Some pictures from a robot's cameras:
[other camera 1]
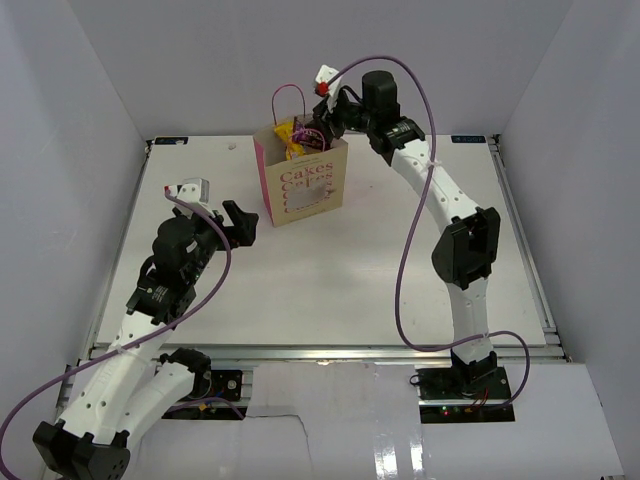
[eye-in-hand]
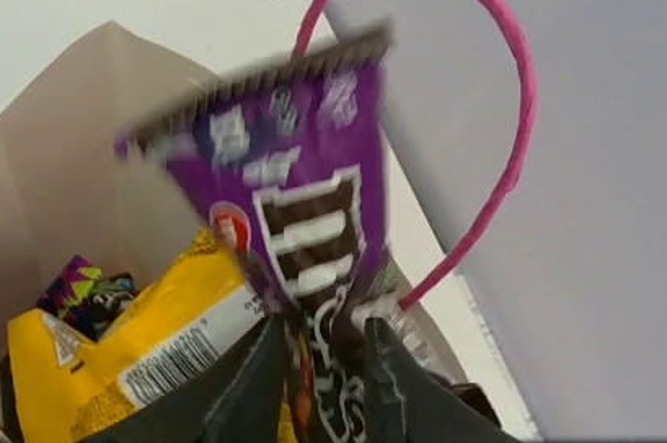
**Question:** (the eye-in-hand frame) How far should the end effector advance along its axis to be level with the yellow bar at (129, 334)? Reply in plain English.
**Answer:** The gripper's remaining advance to be level with the yellow bar at (129, 334) is 25 mm.

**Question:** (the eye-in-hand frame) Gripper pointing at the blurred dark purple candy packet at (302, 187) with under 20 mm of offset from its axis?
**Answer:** No

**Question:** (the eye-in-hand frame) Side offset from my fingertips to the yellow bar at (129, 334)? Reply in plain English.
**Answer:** For the fingers to line up with the yellow bar at (129, 334), the hand should shift 62 mm left.

